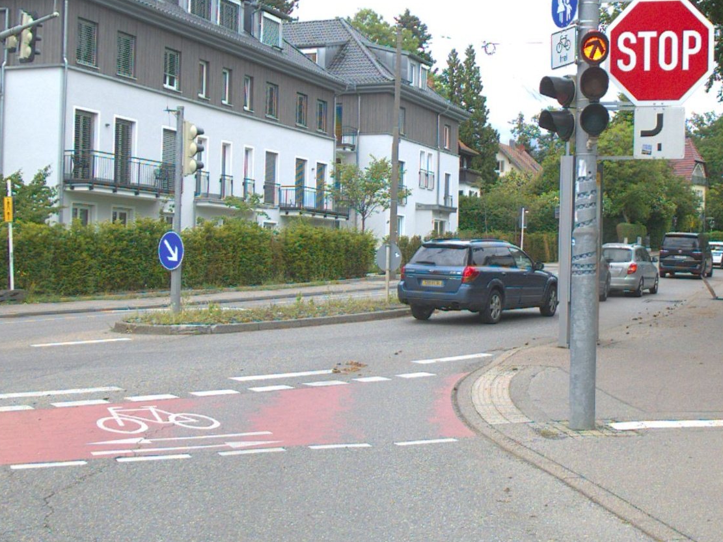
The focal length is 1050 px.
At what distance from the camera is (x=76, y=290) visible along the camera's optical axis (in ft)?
95.3

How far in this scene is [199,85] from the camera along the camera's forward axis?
1687 inches

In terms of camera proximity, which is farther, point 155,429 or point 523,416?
point 523,416

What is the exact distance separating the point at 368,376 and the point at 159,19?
3004 cm

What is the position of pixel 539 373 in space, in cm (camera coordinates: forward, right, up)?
(1238, 211, -116)

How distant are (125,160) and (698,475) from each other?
3468 centimetres

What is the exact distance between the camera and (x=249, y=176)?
153 ft

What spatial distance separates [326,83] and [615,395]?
4285cm

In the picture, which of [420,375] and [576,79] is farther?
[420,375]

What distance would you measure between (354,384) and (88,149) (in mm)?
27921

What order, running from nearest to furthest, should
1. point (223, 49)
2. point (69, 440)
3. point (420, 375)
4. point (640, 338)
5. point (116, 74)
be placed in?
point (69, 440) < point (420, 375) < point (640, 338) < point (116, 74) < point (223, 49)

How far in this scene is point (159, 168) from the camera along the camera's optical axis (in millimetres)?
40330

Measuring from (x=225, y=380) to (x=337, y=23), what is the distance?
5728 centimetres

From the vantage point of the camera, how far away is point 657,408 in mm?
9288

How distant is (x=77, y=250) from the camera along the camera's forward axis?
2917 centimetres

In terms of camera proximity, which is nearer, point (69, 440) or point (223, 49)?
point (69, 440)

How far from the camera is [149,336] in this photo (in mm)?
16584

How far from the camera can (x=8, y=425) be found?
887cm

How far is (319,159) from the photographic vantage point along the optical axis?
52.3 metres

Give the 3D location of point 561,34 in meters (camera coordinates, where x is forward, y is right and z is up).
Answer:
(9.00, 1.74, 1.95)

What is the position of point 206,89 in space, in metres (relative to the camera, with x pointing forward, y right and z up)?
(43.63, -6.40, 7.15)

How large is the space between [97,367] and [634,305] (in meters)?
16.3

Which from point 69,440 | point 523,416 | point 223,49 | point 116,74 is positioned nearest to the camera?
point 69,440
